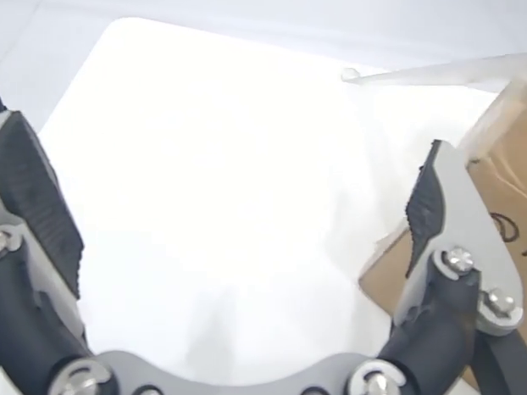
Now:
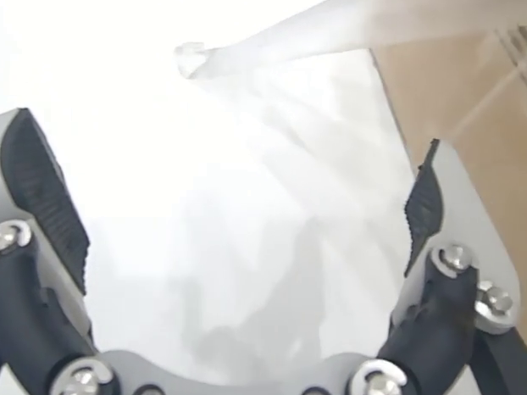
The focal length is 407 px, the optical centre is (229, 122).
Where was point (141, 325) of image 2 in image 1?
[251, 337]
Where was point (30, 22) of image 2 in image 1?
[207, 96]
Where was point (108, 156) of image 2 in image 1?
[248, 213]
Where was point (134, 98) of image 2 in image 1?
[272, 178]
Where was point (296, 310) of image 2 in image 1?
hidden
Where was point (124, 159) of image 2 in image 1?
[258, 219]
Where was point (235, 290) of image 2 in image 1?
[319, 337]
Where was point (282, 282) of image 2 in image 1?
[352, 344]
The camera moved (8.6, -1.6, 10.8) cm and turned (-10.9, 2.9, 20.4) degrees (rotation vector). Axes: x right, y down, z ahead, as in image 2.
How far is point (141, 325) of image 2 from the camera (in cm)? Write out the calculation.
Same point in image 1: (251, 337)
Lens distortion: small
Without the rotation = (251, 337) rotated by (10.9, -2.9, -20.4) degrees = (285, 231)
Disparity in x = 285 − 141 = 144 px
Pixels from centre = 285 − 229 = 56 px
Depth = (focal length × move right − pixels from centre × move ahead) ÷ disparity = (407 × 8.6 − 56 × 10.8) ÷ 144 = (3500.2 − 604.8) ÷ 144 = 2895.4 ÷ 144 = 20.1 cm
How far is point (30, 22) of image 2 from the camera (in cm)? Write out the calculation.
Same point in image 1: (207, 96)
Lens distortion: small
Without the rotation = (207, 96) rotated by (10.9, -2.9, -20.4) degrees = (164, 31)
Disparity in x = 164 − 30 = 134 px
Pixels from centre = 164 − 229 = -65 px
Depth = (focal length × move right − pixels from centre × move ahead) ÷ disparity = (407 × 8.6 − (-65) × 10.8) ÷ 134 = (3500.2 − (-702)) ÷ 134 = 4202.2 ÷ 134 = 31.4 cm
